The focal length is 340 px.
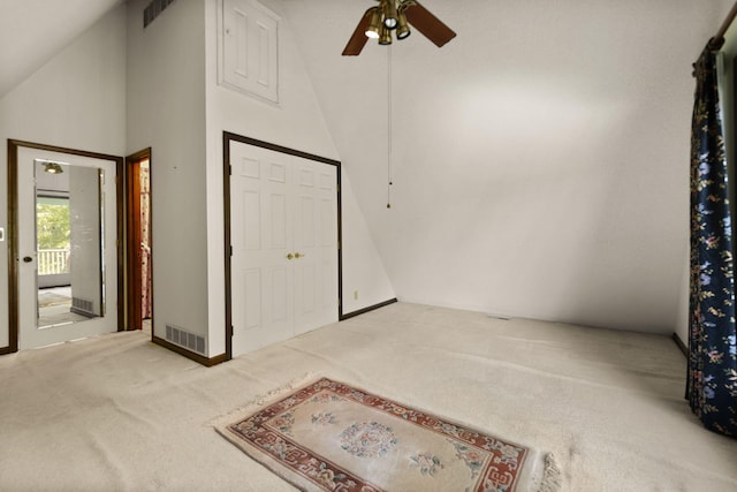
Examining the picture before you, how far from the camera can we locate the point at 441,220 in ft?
14.7

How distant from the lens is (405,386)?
8.86ft

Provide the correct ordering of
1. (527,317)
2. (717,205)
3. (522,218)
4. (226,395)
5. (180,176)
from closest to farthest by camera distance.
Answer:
1. (717,205)
2. (226,395)
3. (180,176)
4. (522,218)
5. (527,317)

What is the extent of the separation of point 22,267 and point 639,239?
6233 millimetres

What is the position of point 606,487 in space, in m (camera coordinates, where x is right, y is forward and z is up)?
(1.13, 1.62, -1.15)

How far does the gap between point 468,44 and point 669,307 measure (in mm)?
3643

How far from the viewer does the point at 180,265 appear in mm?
3322

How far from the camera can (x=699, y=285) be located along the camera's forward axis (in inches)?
81.2

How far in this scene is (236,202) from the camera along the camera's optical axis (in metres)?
3.24

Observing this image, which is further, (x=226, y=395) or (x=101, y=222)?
(x=101, y=222)

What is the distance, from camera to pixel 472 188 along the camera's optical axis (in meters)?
3.99

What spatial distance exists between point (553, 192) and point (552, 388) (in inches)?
78.1

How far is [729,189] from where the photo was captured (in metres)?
2.12

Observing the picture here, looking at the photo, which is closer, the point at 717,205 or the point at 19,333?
the point at 717,205

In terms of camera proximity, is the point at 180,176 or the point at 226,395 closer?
the point at 226,395

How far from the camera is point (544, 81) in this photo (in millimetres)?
2859

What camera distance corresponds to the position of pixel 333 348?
11.6 feet

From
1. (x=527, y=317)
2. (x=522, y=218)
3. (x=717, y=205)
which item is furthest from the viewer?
(x=527, y=317)

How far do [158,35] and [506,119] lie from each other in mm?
3653

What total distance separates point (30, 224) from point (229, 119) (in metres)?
2.35

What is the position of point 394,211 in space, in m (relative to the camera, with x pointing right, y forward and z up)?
(0.36, 4.67, 0.47)

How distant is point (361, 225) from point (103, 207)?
3.14m

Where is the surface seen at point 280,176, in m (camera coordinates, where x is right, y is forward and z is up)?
(-0.95, 3.66, 0.74)
